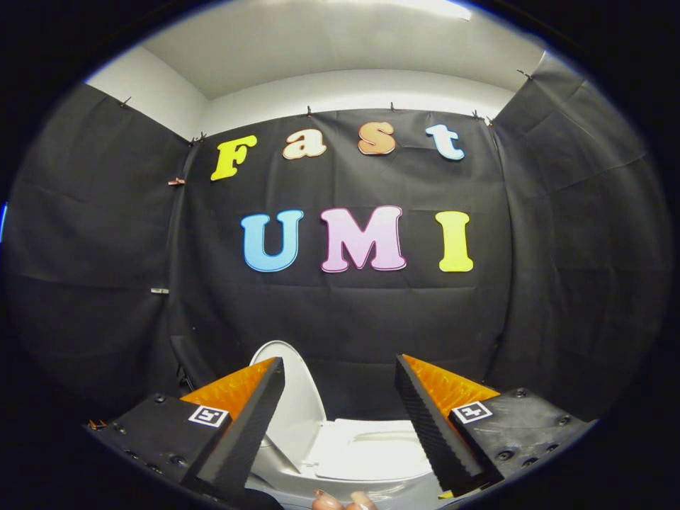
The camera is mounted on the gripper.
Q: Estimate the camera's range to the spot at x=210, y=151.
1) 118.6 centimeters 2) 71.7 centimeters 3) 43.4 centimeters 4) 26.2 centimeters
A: 1
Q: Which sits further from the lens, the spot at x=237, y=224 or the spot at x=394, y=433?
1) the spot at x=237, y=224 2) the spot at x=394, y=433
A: 1
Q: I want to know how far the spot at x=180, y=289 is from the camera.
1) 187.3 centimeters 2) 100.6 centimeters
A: 2
